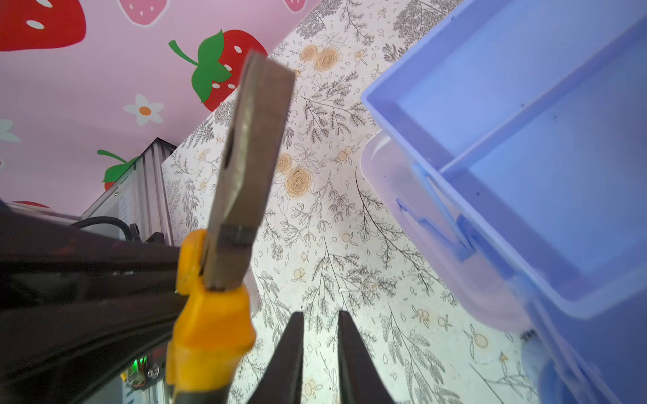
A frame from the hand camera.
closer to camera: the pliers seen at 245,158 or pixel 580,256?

Closer: the pliers seen at 245,158

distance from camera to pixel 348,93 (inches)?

Roughly 11.9 in.

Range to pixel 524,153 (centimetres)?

It's about 10.4 cm away.

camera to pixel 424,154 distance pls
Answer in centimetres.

12.3 cm from the camera.

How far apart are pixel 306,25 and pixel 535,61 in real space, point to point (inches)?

They're about 14.4 in apart.

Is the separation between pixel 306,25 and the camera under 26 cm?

No

